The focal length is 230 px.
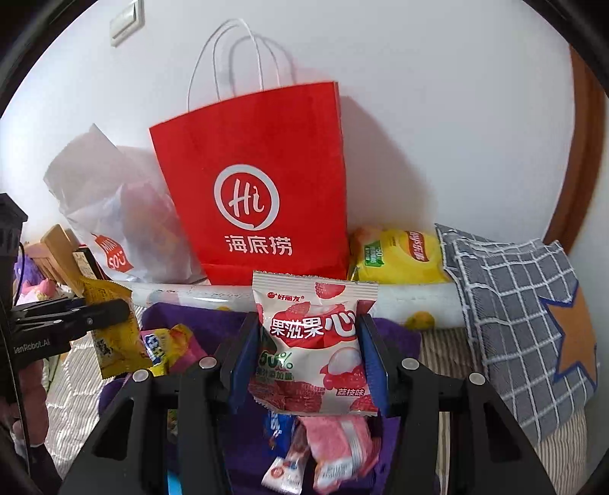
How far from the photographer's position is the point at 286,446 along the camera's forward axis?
0.15 meters

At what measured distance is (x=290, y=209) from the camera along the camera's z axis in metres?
0.25

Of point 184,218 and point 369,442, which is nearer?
point 369,442

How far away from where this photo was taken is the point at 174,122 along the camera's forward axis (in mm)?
198

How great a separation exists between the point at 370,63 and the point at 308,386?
335mm

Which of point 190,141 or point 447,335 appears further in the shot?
point 447,335

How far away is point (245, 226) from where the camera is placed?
0.28 meters

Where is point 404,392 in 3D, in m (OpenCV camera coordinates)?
(0.032, 0.045, 0.065)

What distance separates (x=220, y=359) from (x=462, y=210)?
401 mm

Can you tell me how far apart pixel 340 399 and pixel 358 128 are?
0.31 m

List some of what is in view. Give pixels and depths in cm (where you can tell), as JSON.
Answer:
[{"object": "yellow chips bag", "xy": [395, 259], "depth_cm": 31.0}, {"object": "grey checked pillow", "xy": [521, 312]}]

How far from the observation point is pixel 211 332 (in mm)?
286

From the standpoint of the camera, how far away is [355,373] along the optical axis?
0.305 ft

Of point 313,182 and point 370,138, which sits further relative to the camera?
point 370,138

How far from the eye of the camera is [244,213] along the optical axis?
0.27 m

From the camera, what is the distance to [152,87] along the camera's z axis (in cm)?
23.7

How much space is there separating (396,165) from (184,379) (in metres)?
0.34

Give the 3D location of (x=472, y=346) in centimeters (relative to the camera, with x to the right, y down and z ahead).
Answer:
(18.6, 10.0, 20.7)
